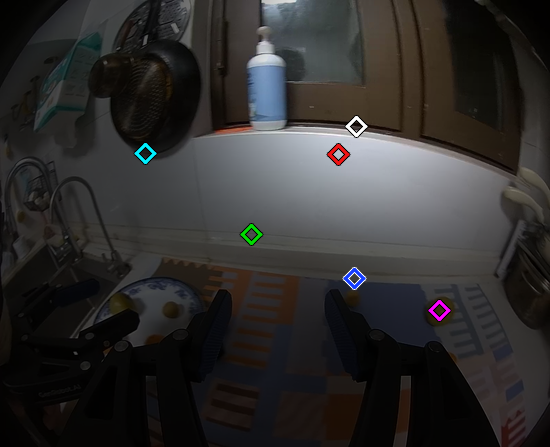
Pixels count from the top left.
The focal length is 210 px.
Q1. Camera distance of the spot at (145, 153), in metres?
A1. 0.341 m

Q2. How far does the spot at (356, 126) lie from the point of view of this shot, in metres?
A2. 0.326 m

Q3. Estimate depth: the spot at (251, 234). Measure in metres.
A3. 0.400 m

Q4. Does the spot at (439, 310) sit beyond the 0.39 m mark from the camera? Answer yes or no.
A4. no

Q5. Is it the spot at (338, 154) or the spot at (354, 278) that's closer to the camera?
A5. the spot at (338, 154)

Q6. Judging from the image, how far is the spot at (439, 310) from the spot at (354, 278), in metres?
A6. 0.172 m

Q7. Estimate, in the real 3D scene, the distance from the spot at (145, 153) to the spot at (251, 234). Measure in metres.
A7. 0.277 m

